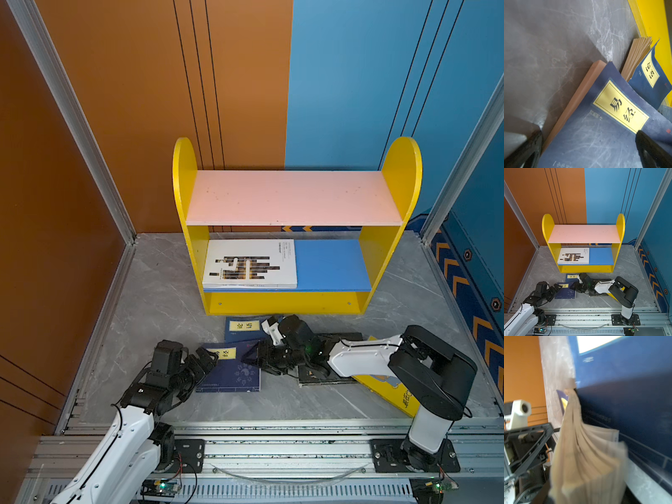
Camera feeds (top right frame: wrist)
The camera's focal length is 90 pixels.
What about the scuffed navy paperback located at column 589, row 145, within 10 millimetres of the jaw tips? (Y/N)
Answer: N
